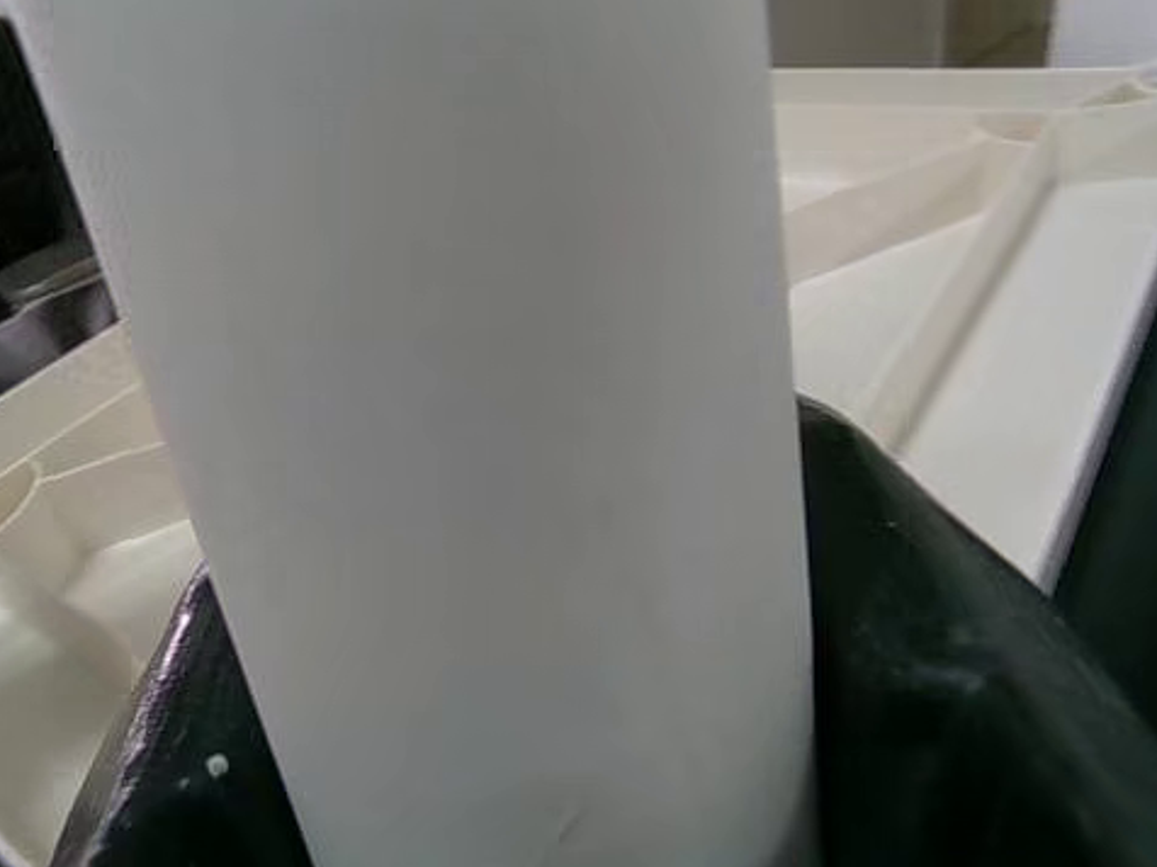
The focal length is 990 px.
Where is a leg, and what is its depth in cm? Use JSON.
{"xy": [443, 375], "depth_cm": 5.2}
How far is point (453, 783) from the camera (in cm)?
5.6
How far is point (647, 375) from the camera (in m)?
0.05
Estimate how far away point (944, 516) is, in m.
0.07
